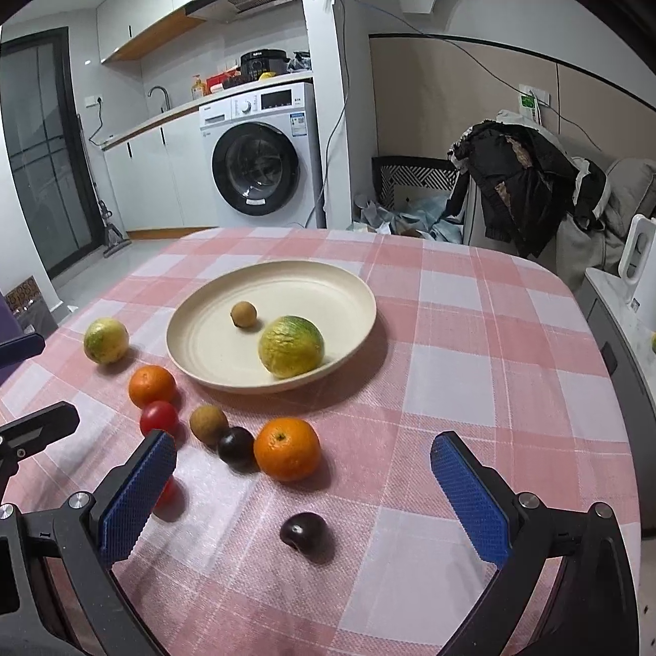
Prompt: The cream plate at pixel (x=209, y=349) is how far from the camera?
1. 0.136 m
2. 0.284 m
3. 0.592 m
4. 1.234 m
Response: 2

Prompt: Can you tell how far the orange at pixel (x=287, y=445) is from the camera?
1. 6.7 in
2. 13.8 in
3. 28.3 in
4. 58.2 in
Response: 1

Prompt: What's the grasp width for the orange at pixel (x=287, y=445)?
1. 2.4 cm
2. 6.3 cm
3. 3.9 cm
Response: 3

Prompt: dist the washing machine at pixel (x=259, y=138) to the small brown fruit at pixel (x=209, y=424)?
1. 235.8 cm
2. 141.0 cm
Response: 2

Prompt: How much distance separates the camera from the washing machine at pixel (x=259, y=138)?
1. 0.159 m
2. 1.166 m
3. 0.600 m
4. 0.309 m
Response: 2

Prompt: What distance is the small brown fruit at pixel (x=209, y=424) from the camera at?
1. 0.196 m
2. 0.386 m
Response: 1

